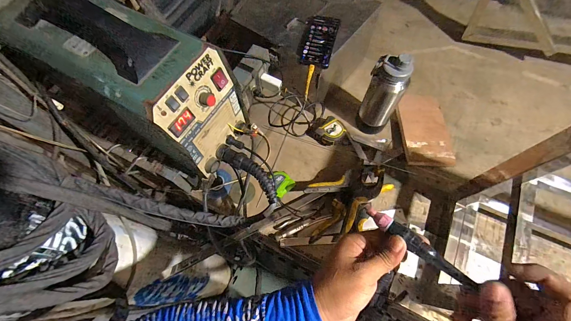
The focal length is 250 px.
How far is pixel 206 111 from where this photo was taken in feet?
1.38

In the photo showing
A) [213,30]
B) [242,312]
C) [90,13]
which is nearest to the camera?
[242,312]

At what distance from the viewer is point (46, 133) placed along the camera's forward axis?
513 millimetres

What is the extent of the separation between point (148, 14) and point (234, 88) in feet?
3.42

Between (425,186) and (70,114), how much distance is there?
87.5 centimetres

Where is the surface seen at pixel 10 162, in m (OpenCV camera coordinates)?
(-0.403, 0.003, 0.366)

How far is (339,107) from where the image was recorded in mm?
808

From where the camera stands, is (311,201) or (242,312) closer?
(242,312)

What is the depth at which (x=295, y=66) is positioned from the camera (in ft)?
2.29

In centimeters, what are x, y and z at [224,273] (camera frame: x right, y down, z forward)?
(-29.7, 55.1, 121.7)

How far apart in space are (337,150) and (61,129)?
65.8 cm

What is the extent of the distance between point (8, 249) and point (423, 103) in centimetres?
96.1

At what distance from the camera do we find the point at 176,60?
356 millimetres

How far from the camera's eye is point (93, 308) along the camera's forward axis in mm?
506

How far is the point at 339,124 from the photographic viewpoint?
2.392ft

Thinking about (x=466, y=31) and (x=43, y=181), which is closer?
(x=43, y=181)

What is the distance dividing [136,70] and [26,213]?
0.826ft

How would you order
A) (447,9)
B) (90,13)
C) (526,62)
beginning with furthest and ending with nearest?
(447,9)
(526,62)
(90,13)

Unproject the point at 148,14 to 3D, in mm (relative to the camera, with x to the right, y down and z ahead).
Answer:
(-639, -680, 1163)

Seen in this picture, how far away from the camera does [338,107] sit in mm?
807

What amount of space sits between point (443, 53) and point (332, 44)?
21.08 inches

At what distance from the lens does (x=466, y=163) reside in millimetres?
699
